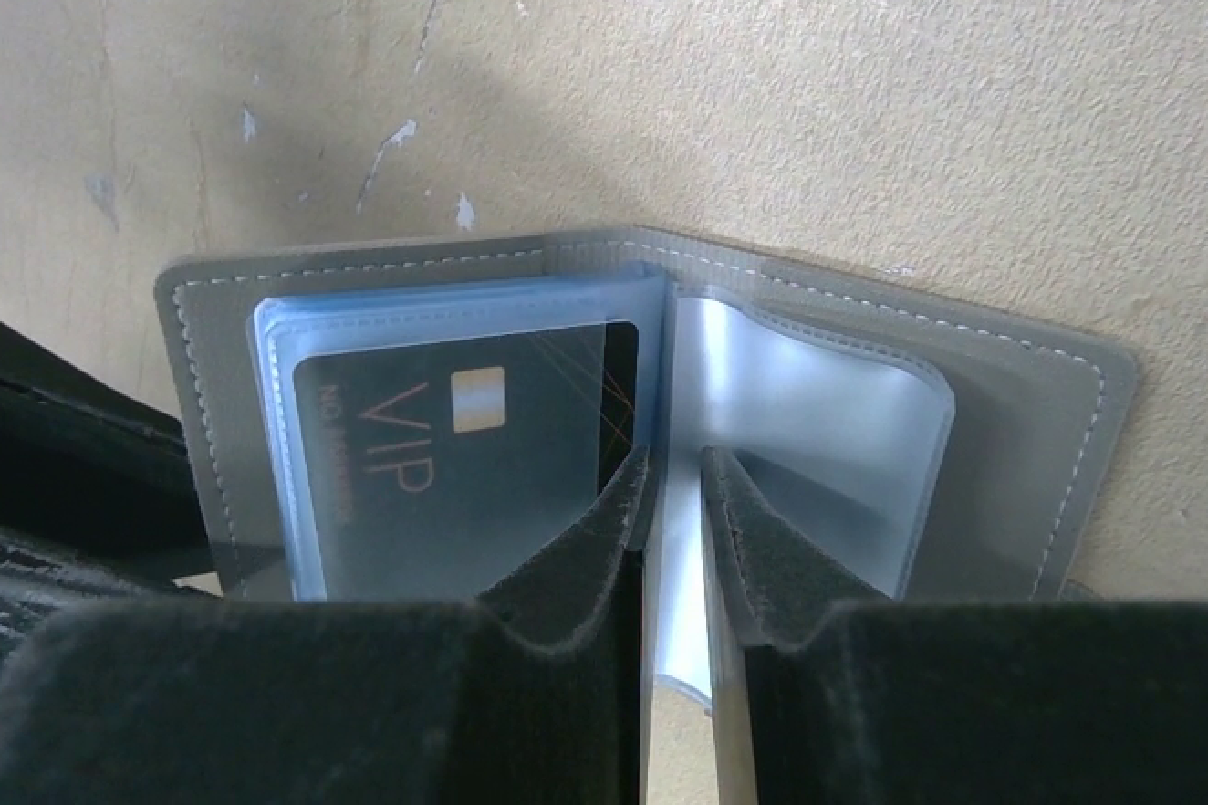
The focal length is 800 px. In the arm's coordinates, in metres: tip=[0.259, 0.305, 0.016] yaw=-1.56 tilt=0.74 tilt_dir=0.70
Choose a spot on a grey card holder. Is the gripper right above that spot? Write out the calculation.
Grey card holder: pixel (913, 411)
Spot straight below the gripper: (685, 456)
Offset right in the image ≈ 0.042 m
Offset up in the image ≈ 0.018 m
Image right, in the arm's axes = (cos(yaw), sin(yaw)) = (cos(-1.56), sin(-1.56)) = (0.011, -1.000)
Image up, in the arm's axes = (-sin(yaw), cos(yaw)) = (1.000, 0.011)
Move = offset right × image right + offset up × image up = 0.042 × (0.011, -1.000) + 0.018 × (1.000, 0.011) = (0.018, -0.042) m
Target = tip + move = (0.259, 0.305) + (0.018, -0.042) = (0.277, 0.263) m
Length of the move = √(0.018² + (-0.042)²) = 0.046 m
Lined up (within 0.02 m)? 0.046 ≥ 0.02, so no
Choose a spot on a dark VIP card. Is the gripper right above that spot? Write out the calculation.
Dark VIP card: pixel (466, 431)
Spot straight below the gripper: (685, 456)
Offset right in the image ≈ -0.019 m
Offset up in the image ≈ 0.015 m
Image right, in the arm's axes = (cos(yaw), sin(yaw)) = (cos(-1.56), sin(-1.56)) = (0.011, -1.000)
Image up, in the arm's axes = (-sin(yaw), cos(yaw)) = (1.000, 0.011)
Move = offset right × image right + offset up × image up = -0.019 × (0.011, -1.000) + 0.015 × (1.000, 0.011) = (0.015, 0.019) m
Target = tip + move = (0.259, 0.305) + (0.015, 0.019) = (0.274, 0.324) m
Length of the move = √(0.015² + 0.019²) = 0.024 m
Lined up (within 0.02 m)? 0.024 ≥ 0.02, so no
